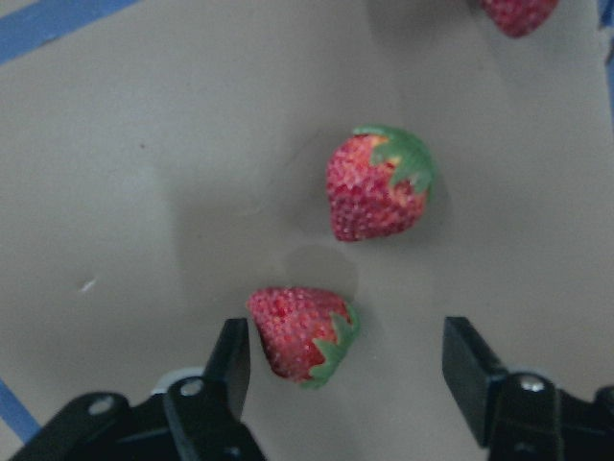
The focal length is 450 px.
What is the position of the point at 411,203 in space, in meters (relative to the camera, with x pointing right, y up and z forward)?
(0.026, 0.007, 0.121)

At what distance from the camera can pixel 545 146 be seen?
14.9cm

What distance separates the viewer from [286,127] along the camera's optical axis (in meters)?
0.137

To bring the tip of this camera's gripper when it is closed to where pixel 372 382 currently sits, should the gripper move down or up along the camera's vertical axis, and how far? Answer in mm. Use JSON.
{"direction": "down", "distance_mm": 21}

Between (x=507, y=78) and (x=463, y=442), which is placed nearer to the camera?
(x=507, y=78)

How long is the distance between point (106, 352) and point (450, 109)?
141 mm

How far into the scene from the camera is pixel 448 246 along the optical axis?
0.518ft

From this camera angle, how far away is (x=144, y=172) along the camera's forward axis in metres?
0.136

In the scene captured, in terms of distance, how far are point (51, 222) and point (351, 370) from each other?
0.379 feet

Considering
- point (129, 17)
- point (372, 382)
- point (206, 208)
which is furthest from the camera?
point (372, 382)

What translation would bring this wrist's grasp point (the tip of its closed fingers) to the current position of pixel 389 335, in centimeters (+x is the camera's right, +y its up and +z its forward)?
(1.6, -0.1, 0.9)

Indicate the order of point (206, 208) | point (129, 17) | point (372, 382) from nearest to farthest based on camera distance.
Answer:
point (129, 17) → point (206, 208) → point (372, 382)

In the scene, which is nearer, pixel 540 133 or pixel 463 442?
pixel 540 133

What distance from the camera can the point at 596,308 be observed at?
176 millimetres

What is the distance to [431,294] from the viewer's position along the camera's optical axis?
16.4 cm

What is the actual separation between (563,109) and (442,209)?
0.164 ft

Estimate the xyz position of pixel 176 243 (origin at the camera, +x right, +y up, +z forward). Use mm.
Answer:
(-45, -5, 145)

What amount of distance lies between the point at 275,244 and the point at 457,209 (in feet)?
0.206

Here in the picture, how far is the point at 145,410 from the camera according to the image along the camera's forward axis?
0.106 m

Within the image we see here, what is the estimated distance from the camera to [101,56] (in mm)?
124

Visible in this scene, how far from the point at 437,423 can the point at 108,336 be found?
0.134m

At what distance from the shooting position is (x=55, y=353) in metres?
0.153

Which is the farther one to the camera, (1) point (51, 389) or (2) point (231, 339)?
(1) point (51, 389)

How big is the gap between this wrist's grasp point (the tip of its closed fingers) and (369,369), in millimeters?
22

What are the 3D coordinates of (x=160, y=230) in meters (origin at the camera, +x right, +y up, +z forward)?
(-0.049, 0.000, 0.143)

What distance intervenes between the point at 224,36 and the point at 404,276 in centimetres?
9.7

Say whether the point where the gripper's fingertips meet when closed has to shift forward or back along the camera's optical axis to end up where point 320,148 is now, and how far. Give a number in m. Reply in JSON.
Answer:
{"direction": "back", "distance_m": 0.019}
